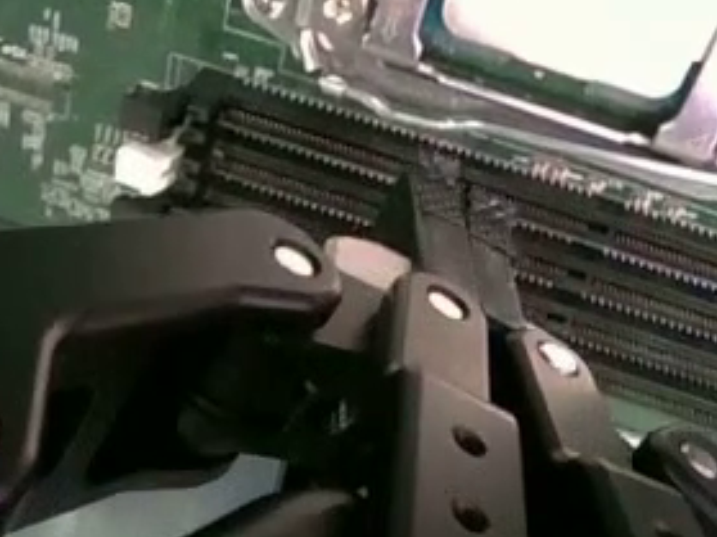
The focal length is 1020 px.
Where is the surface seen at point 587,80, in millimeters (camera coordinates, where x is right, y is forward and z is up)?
(36, 161, 29)

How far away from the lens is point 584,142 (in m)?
0.169

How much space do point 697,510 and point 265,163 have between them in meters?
0.103

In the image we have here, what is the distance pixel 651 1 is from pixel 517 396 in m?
0.069

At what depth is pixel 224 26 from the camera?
0.573ft

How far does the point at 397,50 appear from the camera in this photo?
164mm

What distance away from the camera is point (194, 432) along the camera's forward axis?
0.107m

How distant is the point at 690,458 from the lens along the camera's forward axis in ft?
0.383

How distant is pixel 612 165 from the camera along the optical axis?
171mm

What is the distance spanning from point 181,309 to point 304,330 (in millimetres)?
18

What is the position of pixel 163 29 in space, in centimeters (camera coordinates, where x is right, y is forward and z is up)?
(-3.4, 17.8, 4.1)

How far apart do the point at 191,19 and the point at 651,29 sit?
76 millimetres

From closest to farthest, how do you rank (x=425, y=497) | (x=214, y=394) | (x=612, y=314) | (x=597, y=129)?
(x=425, y=497) → (x=214, y=394) → (x=597, y=129) → (x=612, y=314)

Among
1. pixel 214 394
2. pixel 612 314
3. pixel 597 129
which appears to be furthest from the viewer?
pixel 612 314

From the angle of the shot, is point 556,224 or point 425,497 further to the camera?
point 556,224

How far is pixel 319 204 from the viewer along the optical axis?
187 millimetres

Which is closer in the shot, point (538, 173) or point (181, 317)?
point (181, 317)

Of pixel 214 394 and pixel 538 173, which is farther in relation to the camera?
pixel 538 173

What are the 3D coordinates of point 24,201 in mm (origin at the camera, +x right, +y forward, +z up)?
(-67, 204, 13)

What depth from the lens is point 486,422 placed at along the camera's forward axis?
0.317 ft

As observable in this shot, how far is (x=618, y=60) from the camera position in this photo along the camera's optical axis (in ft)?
0.510

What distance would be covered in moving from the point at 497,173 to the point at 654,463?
74mm

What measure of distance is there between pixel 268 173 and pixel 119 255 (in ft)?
0.294
